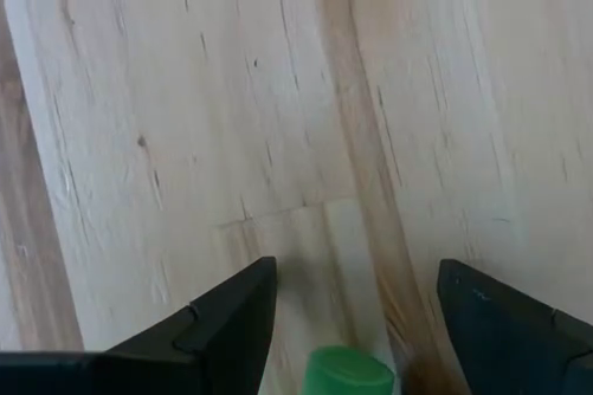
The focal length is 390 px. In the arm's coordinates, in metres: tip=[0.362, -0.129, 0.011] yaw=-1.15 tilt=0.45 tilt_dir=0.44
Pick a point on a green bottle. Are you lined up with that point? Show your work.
Green bottle: pixel (342, 384)
Where the gripper would land: (358, 282)
Offset right in the picture ~ -0.005 m
Offset up in the picture ~ -0.024 m
Picture right, in the arm's axes = (cos(yaw), sin(yaw)) = (cos(-1.15), sin(-1.15)) = (0.408, -0.913)
Picture up, in the arm's axes = (-sin(yaw), cos(yaw)) = (0.913, 0.408)
Move = offset right * picture right + offset up * picture up = -0.005 * (0.408, -0.913) + (-0.024) * (0.913, 0.408) = (-0.024, -0.005) m
Target = tip + move = (0.362, -0.129) + (-0.024, -0.005) = (0.338, -0.134) m
Distance to move = sqrt((-0.024)**2 + (-0.005)**2) = 0.025 m
Lined up (within 0.02 m)? 0.025 >= 0.02, so no
